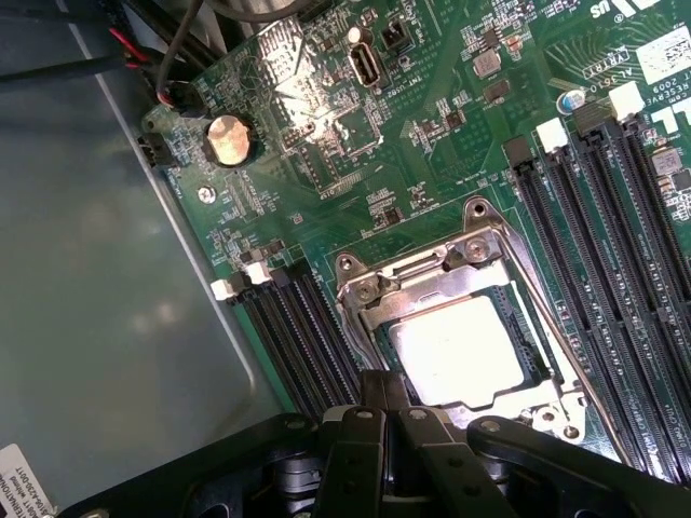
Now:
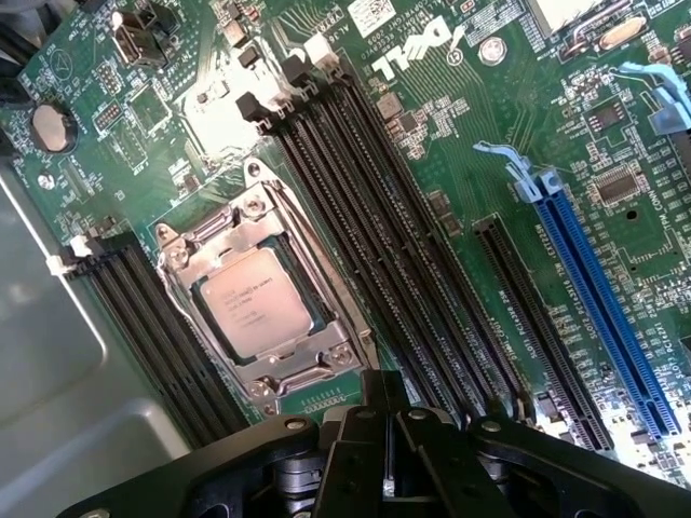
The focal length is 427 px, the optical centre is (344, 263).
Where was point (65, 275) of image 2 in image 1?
[227, 300]
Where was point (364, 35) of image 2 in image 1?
[650, 81]
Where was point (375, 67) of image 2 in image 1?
[655, 118]
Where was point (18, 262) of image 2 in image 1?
[176, 283]
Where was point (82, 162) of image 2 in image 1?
[255, 179]
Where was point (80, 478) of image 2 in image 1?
out of view
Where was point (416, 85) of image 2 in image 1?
out of view
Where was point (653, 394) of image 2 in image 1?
out of view
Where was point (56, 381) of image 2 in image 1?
[217, 417]
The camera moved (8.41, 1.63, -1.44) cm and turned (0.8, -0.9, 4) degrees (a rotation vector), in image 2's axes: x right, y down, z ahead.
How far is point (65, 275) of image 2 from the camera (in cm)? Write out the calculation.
Match in image 1: (227, 300)
Lens distortion: small
Corrected for the turn = (227, 300) rotated by (-0.8, 0.9, -4) degrees = (237, 314)
Parallax in x = 237 - 65 = 172 px
Pixels from centre = 237 - 344 = -107 px
Depth = (focal length * move right - pixels from centre * move ahead) / parallax = (427 * 8.41 - (-107) * (-1.44)) / 172 = (3591.07 - 154.08) / 172 = 3436.99 / 172 = 20.0 cm
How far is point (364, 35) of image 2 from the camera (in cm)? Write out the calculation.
Match in image 1: (650, 81)
Lens distortion: small
Corrected for the turn = (650, 81) rotated by (-0.8, 0.9, -4) degrees = (645, 65)
Parallax in x = 645 - 364 = 281 px
Pixels from centre = 645 - 344 = 301 px
Depth = (focal length * move right - pixels from centre * move ahead) / parallax = (427 * 8.41 - 301 * (-1.44)) / 281 = (3591.07 - (-433.44)) / 281 = 4024.51 / 281 = 14.3 cm
